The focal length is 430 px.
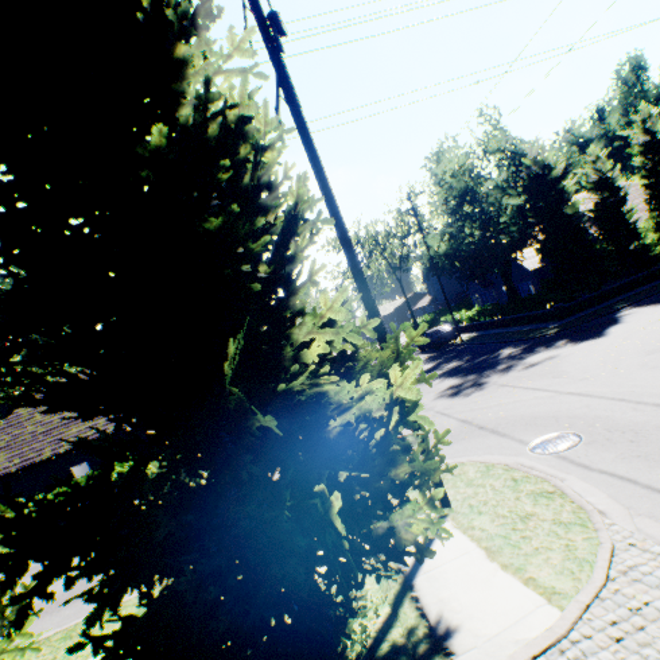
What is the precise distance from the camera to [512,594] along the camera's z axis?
5142 millimetres

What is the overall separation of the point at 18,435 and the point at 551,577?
96.4ft

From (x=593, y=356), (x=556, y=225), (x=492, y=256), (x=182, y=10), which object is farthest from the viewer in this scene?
(x=492, y=256)

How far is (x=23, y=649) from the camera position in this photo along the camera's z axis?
18.8 feet

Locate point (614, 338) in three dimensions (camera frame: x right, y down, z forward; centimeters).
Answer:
(1108, 37, 1594)

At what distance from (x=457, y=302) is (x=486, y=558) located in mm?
58133

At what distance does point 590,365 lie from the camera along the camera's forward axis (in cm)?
1375

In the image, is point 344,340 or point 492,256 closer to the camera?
point 344,340

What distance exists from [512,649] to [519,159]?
32049mm

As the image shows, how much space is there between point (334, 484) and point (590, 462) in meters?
6.07

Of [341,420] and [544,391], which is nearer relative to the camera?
[341,420]

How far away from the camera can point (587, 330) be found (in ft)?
63.2

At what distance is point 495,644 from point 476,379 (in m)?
14.7

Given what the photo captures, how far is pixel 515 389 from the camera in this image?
14429mm

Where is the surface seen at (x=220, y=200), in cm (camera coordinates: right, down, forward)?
(-134, -159, 560)

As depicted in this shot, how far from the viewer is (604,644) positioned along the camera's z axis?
4.02 meters

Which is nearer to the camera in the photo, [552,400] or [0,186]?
[0,186]

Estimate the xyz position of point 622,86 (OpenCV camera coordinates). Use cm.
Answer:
(4875, -4004, 7069)

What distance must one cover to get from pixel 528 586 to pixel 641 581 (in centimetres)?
128

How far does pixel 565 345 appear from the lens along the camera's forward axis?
59.5 ft

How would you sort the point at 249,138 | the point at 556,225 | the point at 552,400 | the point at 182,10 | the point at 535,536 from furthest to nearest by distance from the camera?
the point at 556,225 → the point at 552,400 → the point at 535,536 → the point at 249,138 → the point at 182,10

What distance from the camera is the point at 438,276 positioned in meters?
32.6

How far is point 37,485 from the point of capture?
2401 cm
